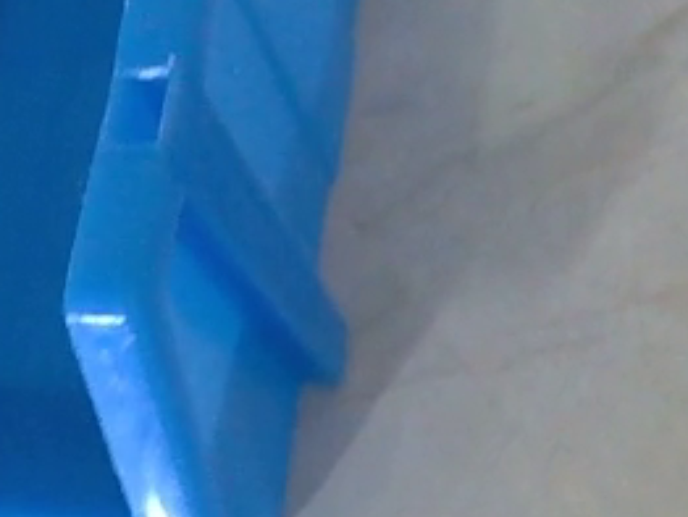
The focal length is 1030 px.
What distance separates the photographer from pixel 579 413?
229 mm

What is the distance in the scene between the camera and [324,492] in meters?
0.235

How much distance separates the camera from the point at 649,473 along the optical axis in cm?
22.0

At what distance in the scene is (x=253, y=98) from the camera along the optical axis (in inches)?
8.20

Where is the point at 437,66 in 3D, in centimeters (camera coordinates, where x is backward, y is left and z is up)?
(-27.5, -2.3, 4.8)

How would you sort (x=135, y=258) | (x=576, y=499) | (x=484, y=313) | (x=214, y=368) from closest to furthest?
(x=135, y=258), (x=214, y=368), (x=576, y=499), (x=484, y=313)

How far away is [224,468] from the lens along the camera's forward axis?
0.200m

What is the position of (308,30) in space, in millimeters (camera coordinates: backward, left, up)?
(-245, 9, 52)

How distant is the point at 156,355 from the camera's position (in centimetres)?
14.6

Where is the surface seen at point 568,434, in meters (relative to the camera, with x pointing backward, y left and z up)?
(-0.227, -0.049, -0.039)

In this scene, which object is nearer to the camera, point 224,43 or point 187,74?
point 187,74

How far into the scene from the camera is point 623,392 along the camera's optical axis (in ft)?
0.749

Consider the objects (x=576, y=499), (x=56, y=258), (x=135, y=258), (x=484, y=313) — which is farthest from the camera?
(x=56, y=258)

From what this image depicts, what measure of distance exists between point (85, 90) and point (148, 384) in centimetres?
17.2

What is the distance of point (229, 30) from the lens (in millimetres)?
196

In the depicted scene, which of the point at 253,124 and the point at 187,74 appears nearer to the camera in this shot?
the point at 187,74

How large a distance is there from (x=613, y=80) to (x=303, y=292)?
9.9cm

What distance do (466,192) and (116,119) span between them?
0.412ft

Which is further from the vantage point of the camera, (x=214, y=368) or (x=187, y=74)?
(x=214, y=368)

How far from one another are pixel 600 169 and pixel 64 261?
13.9 centimetres

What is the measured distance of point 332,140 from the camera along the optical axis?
0.265 metres

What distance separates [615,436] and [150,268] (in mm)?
124

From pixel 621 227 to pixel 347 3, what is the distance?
0.092 meters
